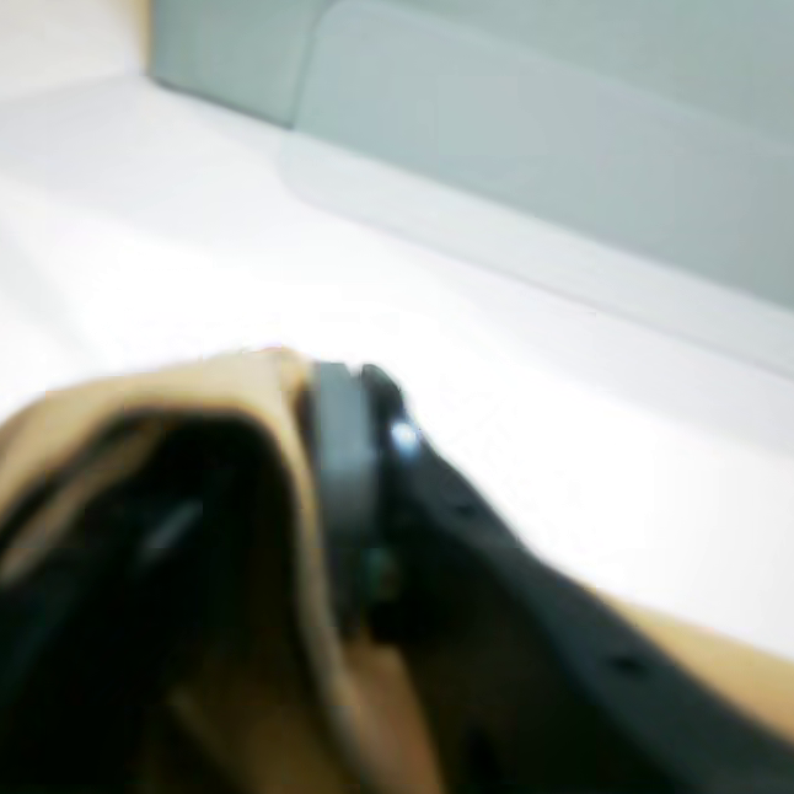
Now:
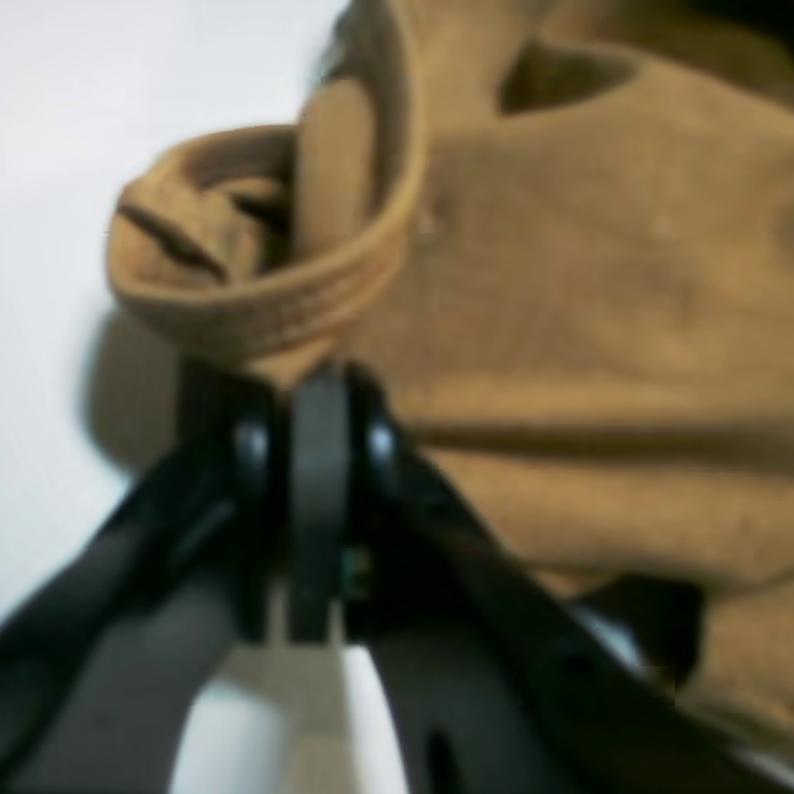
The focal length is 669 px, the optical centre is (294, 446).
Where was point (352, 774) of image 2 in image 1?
out of view
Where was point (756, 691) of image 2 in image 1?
out of view
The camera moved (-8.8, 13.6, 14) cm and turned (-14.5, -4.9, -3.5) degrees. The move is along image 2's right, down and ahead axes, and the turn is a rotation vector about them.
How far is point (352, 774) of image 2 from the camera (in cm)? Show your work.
In image 1: out of view, so can't triangulate
Depth by eye ≈ 10.7 cm
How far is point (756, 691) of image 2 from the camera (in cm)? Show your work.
In image 1: out of view, so can't triangulate
Depth by eye ≈ 10.7 cm
